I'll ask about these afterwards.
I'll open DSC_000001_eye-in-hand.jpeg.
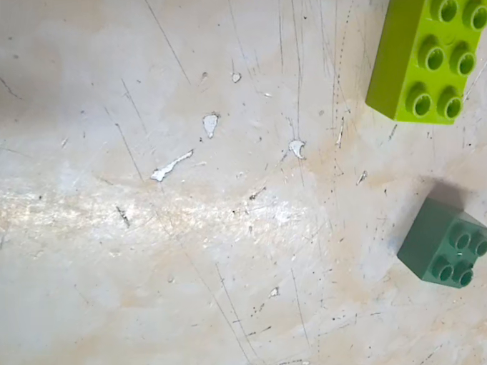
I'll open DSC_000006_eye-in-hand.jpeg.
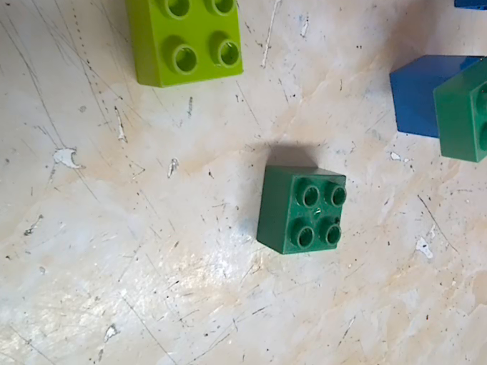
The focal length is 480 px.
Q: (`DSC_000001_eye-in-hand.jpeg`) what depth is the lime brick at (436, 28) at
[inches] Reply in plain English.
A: 6.2 in from the camera.
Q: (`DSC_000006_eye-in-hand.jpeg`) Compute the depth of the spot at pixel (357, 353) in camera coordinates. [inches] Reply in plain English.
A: Approximately 10.5 in.
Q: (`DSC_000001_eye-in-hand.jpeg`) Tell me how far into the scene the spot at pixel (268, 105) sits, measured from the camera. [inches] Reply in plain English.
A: I'd say 6.6 in.
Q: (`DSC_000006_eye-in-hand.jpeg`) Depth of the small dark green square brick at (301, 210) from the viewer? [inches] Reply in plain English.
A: Maybe 7.8 in.
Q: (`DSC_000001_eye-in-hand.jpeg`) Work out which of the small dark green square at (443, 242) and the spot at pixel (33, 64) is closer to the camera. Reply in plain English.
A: The closer one is the spot at pixel (33, 64).
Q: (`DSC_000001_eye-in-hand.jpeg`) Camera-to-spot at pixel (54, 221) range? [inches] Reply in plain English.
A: Roughly 6.2 in from the viewpoint.
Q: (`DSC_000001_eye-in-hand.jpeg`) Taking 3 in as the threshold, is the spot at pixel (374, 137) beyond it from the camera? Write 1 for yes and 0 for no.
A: 1
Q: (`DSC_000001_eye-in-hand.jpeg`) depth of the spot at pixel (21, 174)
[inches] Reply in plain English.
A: Roughly 5.8 in.
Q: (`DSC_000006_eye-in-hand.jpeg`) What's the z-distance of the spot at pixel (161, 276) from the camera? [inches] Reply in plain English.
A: Looks like 7.5 in.
